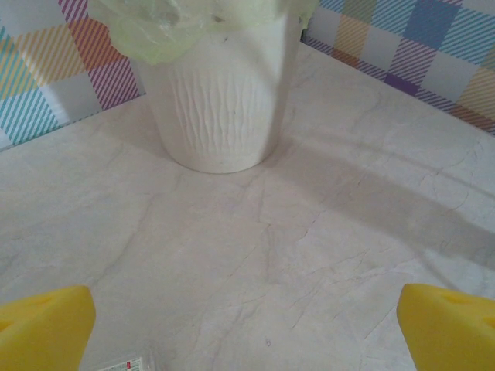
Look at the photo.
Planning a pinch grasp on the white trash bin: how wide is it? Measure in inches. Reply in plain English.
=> Measured across, the white trash bin comes to 8.3 inches.
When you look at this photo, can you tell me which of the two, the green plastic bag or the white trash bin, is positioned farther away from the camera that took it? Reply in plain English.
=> Of the green plastic bag and the white trash bin, the more remote from the camera is the white trash bin.
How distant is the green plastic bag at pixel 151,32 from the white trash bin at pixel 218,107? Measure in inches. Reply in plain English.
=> Measured point to point, the white trash bin at pixel 218,107 and the green plastic bag at pixel 151,32 are 4.8 inches apart.
